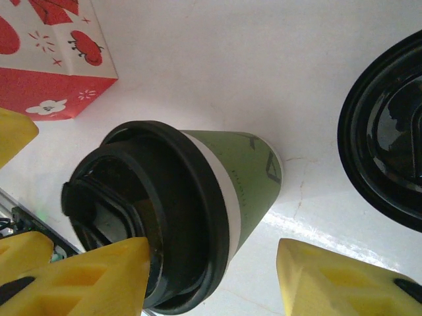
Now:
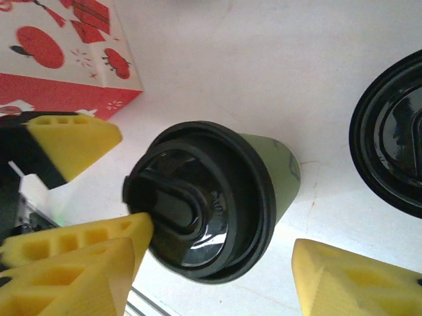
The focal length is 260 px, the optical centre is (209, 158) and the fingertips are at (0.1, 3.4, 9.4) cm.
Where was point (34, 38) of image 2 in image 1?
out of view
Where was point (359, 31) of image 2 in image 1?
[352, 8]
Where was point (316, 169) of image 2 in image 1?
[303, 166]
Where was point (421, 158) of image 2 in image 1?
[420, 158]
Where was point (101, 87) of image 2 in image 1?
[67, 75]
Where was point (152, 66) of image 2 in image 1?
[126, 51]
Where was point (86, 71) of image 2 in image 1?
[47, 57]
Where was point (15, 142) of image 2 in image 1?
out of view
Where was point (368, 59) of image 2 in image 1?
[362, 40]
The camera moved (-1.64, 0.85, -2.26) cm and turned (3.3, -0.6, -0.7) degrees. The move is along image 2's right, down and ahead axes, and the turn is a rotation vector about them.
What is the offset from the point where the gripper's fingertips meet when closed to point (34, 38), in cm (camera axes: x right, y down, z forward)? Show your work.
Match in image 1: out of view, so can't triangulate
Depth by eye ≈ 22.4 cm
Right of the camera ≈ -15.3 cm
Down from the camera ≈ -10.5 cm
Offset = (right, down, depth) - fingertips = (-15.3, -10.5, 22.4) - (0.1, 3.4, 9.4) = (-15.4, -13.9, 13.0) cm
Would closing now pinch that exact spot? no
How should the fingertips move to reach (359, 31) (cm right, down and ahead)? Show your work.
Match in image 1: (352, 8)
Lens distortion: small
Corrected for the turn = (352, 8) rotated by (-3.3, 0.6, 0.7) degrees = (353, 28)
Shift in x = 353 - 359 = -6 px, too small to triangulate
Depth by eye ≈ 18.2 cm
Right of the camera = (x - centre x) · depth / focal length = (359 - 209) · 18.2 / 260 = 10.5 cm
Down from the camera = (y - centre y) · depth / focal length = (31 - 158) · 18.2 / 260 = -8.9 cm
Offset = (right, down, depth) - fingertips = (10.5, -8.9, 18.2) - (0.1, 3.4, 9.4) = (10.4, -12.3, 8.8) cm
Would closing now pinch that exact spot? no
